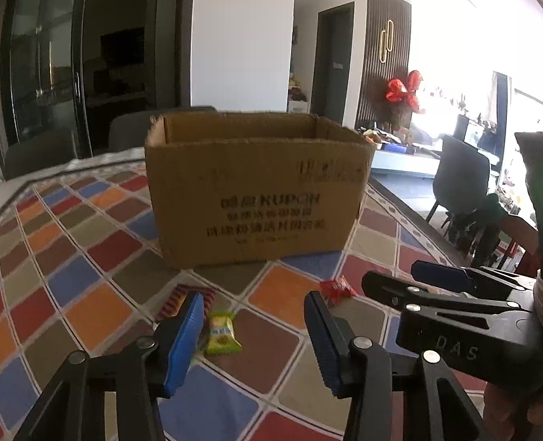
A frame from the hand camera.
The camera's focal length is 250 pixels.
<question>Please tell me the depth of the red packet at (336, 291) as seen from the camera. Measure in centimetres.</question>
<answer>It's 24.4 cm away.</answer>
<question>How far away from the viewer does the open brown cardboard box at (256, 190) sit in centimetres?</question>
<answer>Maybe 22.8 cm.</answer>
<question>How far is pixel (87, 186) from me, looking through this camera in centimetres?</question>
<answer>About 42.8 cm.</answer>
